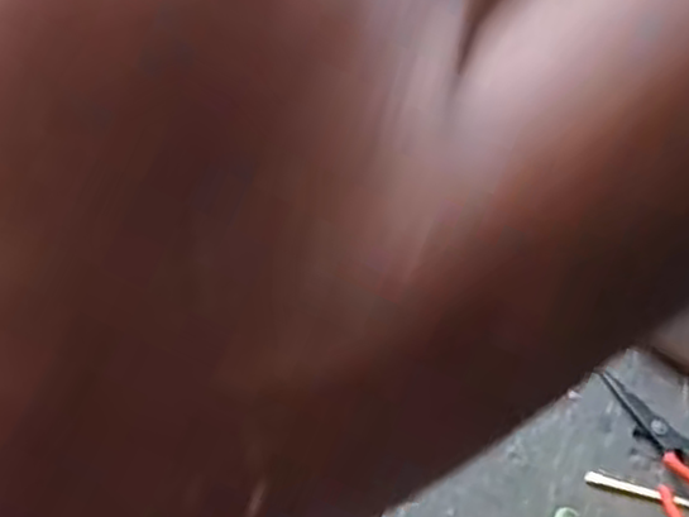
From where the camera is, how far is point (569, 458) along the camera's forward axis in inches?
25.30

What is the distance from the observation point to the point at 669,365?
667 millimetres

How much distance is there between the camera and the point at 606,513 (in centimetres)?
62.0

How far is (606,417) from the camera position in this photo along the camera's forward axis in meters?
0.654

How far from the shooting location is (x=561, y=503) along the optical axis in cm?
62.5

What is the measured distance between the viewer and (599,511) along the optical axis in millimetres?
622

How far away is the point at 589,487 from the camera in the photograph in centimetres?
63.1

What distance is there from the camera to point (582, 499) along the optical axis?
62.6cm

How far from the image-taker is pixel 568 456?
644 millimetres
